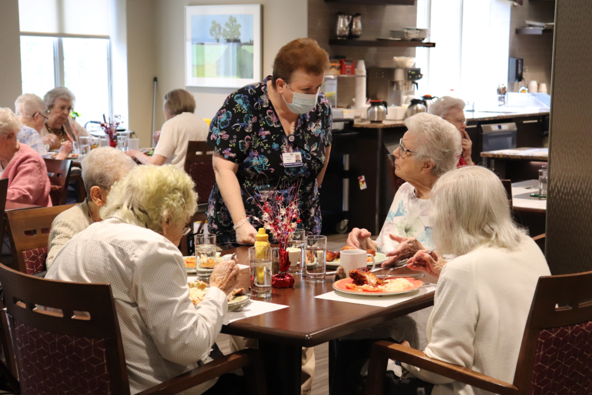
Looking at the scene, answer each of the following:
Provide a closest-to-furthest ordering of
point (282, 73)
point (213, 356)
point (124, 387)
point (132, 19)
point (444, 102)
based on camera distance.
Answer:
1. point (124, 387)
2. point (213, 356)
3. point (282, 73)
4. point (444, 102)
5. point (132, 19)

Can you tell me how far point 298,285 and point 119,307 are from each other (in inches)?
28.2

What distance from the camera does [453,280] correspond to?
1663 mm

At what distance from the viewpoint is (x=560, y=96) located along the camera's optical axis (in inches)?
89.0

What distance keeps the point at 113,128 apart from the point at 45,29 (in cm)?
271

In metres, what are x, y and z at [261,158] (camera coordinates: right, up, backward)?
(-0.15, 0.17, -2.80)

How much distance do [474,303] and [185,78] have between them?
708 centimetres

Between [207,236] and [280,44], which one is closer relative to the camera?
[207,236]

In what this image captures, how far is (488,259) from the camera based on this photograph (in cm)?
169

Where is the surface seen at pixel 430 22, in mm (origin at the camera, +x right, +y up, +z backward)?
(2012, 2603, -9578)

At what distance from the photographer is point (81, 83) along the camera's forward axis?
841cm

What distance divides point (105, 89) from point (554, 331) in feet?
26.0

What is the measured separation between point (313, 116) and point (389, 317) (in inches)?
51.3

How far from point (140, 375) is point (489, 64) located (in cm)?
962

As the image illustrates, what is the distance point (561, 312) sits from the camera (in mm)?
1607

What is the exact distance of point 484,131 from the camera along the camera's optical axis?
290 inches

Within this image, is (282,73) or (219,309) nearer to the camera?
(219,309)

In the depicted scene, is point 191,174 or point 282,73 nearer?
point 282,73

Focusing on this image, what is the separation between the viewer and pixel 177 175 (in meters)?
1.74

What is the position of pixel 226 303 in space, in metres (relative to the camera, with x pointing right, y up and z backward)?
(-0.19, -0.29, -1.77)

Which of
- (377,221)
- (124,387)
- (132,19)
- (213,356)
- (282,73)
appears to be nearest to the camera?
(124,387)

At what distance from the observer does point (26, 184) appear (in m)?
3.71

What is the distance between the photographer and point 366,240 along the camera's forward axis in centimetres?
257
